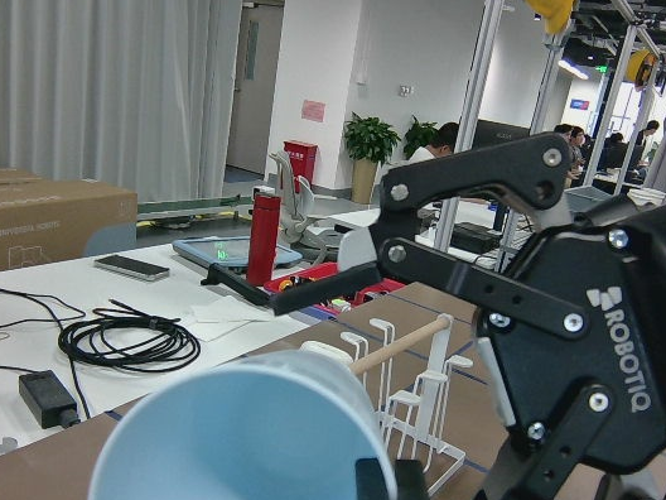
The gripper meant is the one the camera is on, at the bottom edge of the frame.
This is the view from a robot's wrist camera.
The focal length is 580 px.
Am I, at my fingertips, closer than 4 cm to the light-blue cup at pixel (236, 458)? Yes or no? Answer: No.
